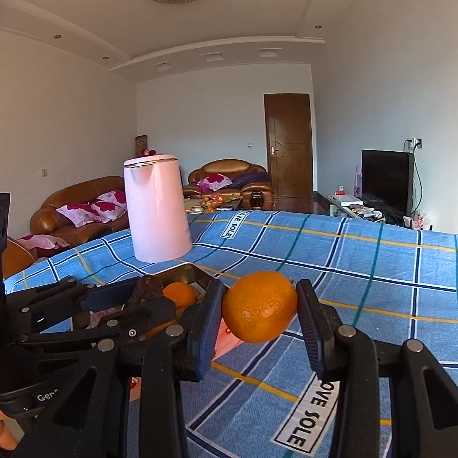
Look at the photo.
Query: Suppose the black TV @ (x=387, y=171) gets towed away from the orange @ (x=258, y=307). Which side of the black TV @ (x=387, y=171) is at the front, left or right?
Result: right
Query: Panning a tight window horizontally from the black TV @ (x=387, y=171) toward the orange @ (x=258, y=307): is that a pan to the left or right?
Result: left
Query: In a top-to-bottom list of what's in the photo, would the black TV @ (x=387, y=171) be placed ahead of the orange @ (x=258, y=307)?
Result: yes
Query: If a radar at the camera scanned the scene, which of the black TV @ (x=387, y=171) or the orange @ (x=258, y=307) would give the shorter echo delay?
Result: the orange
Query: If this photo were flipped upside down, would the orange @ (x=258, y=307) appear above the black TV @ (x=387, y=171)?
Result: yes
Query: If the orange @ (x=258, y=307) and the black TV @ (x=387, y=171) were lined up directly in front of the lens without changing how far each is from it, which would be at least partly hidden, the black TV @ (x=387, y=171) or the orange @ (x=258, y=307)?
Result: the black TV
